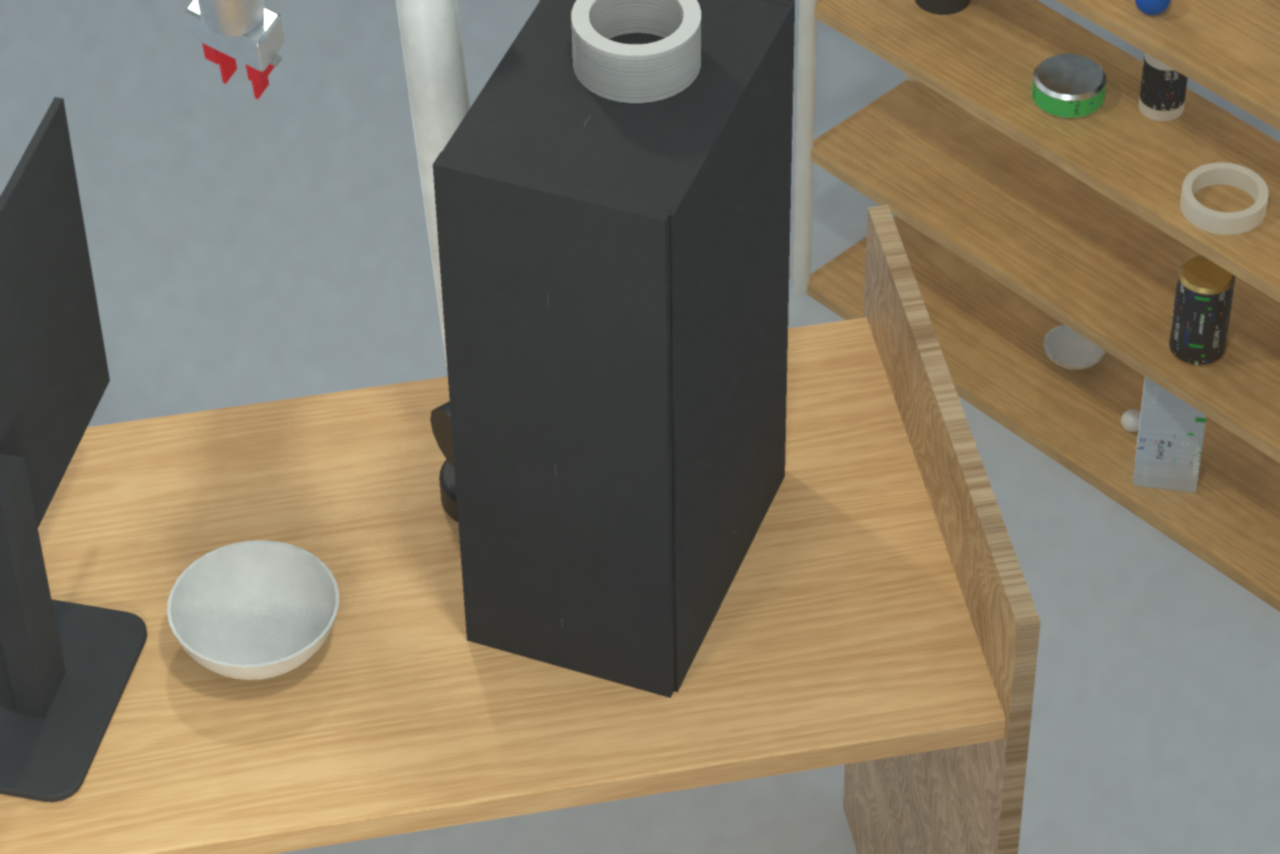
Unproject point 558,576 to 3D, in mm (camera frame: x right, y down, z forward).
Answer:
(-70, 129, 3063)

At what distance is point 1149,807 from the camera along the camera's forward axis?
400.4 cm

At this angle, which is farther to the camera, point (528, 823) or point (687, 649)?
point (528, 823)

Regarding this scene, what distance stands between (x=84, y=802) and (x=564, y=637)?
439mm

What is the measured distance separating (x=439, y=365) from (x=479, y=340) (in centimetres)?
164.2

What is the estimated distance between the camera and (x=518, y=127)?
9.218 feet

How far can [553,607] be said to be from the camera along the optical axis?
10.152 ft

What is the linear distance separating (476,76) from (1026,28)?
983 millimetres

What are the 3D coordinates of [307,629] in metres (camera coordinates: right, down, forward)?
(-0.297, 0.181, 3.172)

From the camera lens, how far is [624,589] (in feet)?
9.98

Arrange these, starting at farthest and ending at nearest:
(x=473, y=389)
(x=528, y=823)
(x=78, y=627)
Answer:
(x=528, y=823) > (x=78, y=627) > (x=473, y=389)

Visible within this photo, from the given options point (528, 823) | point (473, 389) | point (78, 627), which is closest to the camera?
point (473, 389)

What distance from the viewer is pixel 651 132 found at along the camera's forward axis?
2803mm

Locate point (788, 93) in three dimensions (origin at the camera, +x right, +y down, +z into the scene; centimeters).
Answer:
(12.4, -28.0, 297.3)

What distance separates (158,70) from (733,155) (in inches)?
88.87

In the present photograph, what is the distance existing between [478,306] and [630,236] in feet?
0.58

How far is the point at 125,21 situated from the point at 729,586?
2.13 metres

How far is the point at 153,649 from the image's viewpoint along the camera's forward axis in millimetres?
3169

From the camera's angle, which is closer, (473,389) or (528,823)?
(473,389)

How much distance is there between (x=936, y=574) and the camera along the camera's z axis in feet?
10.57

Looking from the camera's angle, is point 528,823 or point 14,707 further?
point 528,823

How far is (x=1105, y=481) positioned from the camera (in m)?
4.35

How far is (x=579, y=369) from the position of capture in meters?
2.88
